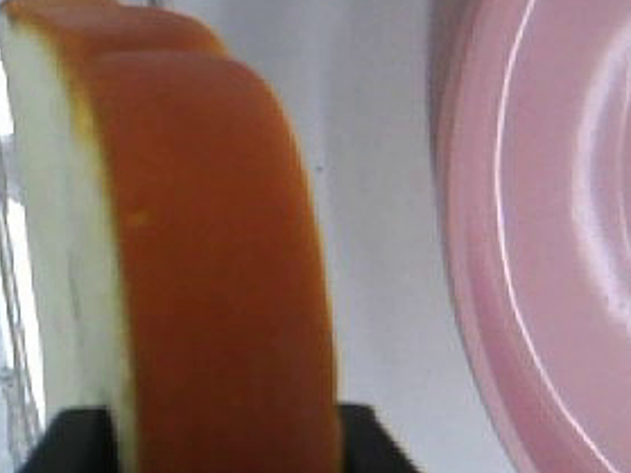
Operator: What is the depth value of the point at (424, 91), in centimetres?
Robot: 22.9 cm
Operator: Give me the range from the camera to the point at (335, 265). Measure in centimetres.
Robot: 23.5 cm
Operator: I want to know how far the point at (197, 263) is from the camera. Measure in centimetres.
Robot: 9.4 cm
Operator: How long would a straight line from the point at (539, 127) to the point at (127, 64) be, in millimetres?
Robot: 132 mm
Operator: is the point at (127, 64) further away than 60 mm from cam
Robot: yes
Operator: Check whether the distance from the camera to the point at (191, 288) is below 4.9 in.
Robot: yes
